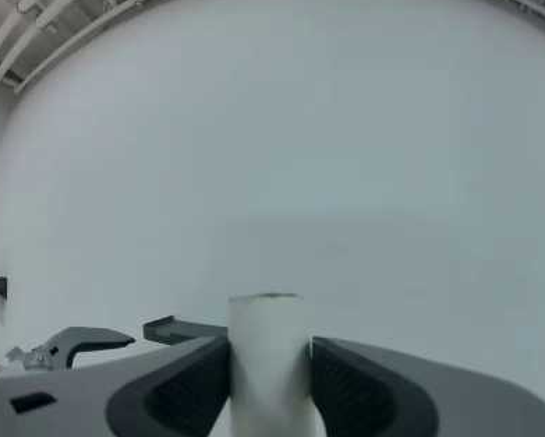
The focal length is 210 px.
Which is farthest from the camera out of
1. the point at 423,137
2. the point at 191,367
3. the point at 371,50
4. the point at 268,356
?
the point at 371,50

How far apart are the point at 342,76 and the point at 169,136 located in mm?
424

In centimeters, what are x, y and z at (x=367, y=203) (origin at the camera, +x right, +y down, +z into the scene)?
(16.3, -2.8, 34.4)

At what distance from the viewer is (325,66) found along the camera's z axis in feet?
1.436

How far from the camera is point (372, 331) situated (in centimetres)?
29.2

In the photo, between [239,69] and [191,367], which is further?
[239,69]

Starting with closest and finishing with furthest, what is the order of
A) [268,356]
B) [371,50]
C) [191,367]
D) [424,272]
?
[191,367]
[268,356]
[424,272]
[371,50]

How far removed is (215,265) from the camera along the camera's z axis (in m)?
0.360

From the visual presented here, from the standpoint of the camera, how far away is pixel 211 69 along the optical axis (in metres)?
0.496

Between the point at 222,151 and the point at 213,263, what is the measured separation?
22.4cm

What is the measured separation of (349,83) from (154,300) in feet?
2.037

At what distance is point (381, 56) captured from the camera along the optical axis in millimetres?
426

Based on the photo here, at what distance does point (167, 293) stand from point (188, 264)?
74 millimetres

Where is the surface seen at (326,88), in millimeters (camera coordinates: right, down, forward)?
(119, -287, 419)

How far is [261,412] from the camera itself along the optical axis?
8.5 cm

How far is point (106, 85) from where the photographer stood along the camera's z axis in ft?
1.949

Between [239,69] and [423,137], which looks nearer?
[423,137]

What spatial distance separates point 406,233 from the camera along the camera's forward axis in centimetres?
32.1

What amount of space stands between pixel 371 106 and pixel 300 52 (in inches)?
9.63

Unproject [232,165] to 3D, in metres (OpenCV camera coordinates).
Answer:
(-0.079, -0.105, 0.404)

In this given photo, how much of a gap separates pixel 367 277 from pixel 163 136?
0.528 meters

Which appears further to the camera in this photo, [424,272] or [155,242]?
[155,242]

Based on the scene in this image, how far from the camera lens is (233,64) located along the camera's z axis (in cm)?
48.6
